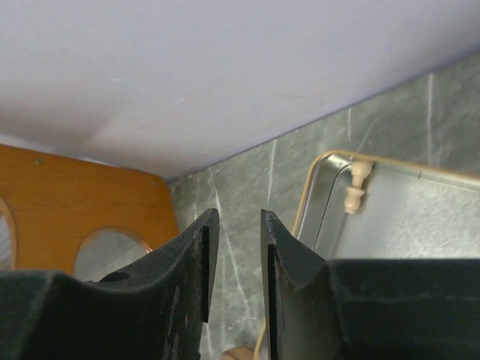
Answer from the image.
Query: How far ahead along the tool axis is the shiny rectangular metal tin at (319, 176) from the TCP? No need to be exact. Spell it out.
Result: One hundred millimetres
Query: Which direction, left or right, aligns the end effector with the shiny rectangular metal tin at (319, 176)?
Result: Right
